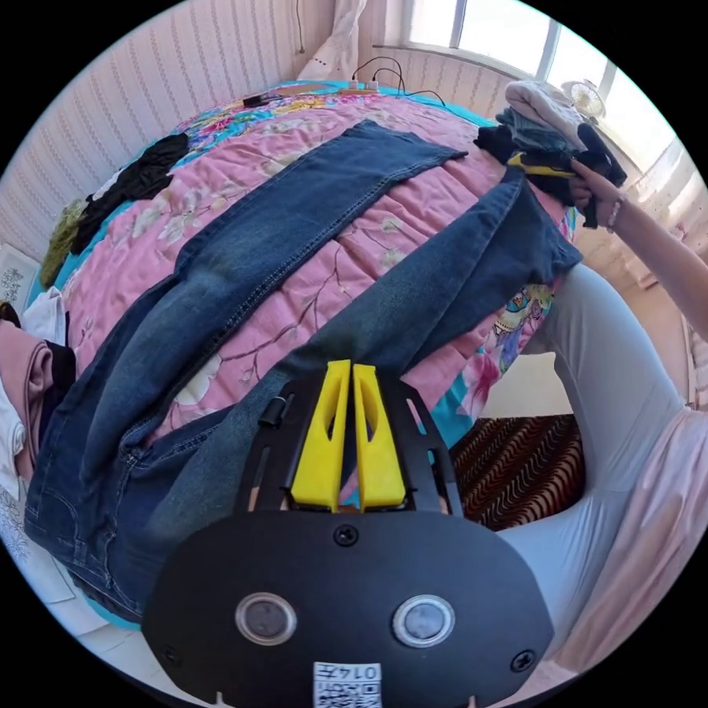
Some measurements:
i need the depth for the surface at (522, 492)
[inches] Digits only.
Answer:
12.2
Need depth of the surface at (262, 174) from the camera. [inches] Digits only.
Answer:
14.8
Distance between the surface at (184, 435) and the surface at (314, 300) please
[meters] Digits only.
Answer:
0.234
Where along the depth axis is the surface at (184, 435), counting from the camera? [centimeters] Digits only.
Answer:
21.1
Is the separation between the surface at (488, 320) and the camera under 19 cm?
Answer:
nope
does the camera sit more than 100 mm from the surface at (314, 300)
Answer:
yep
